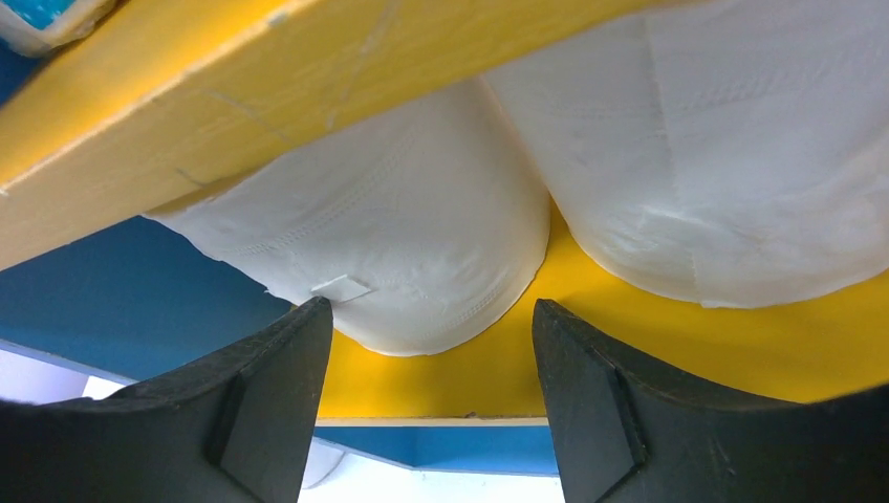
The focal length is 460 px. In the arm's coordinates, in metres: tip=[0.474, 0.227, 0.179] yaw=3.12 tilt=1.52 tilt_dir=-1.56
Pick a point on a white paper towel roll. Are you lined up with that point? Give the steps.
White paper towel roll: pixel (698, 115)
Where the gripper would land if lowered vertically: (431, 306)
Gap right in the picture: about 0.082 m
Gap up in the picture: about -0.011 m (as if seen from straight overhead; perspective puts the point's pixel above the landing spot)
Picture right, in the arm's axes = (cos(yaw), sin(yaw)) = (cos(3.12), sin(3.12)) = (-1.000, 0.022)
Picture up, in the arm's axes = (-sin(yaw), cos(yaw)) = (-0.022, -1.000)
Move = gap right * picture right + gap up * picture up = 0.082 * (-1.000, 0.022) + (-0.011) * (-0.022, -1.000) = (-0.082, 0.013) m
Goal = tip + move = (0.474, 0.227) + (-0.082, 0.013) = (0.392, 0.240) m
Length of the move = sqrt((-0.082)^2 + 0.013^2) = 0.083 m
Lined up (within 0.02 m)? 0.083 >= 0.02, so no
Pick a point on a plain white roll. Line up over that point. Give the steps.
Plain white roll: pixel (390, 219)
Where the gripper would land if lowered vertically: (431, 306)
Gap right in the picture: about 0.012 m (as if seen from straight overhead; perspective puts the point's pixel left of the landing spot)
Gap up in the picture: about 0.003 m
Picture right, in the arm's axes = (cos(yaw), sin(yaw)) = (cos(3.12), sin(3.12)) = (-1.000, 0.022)
Picture up, in the arm's axes = (-sin(yaw), cos(yaw)) = (-0.022, -1.000)
Move = gap right * picture right + gap up * picture up = 0.012 * (-1.000, 0.022) + 0.003 * (-0.022, -1.000) = (-0.012, -0.003) m
Goal = tip + move = (0.474, 0.227) + (-0.012, -0.003) = (0.462, 0.224) m
Length of the move = sqrt((-0.012)^2 + (-0.003)^2) = 0.012 m
Lined up to begin with (within 0.02 m)? 0.012 < 0.02, so yes
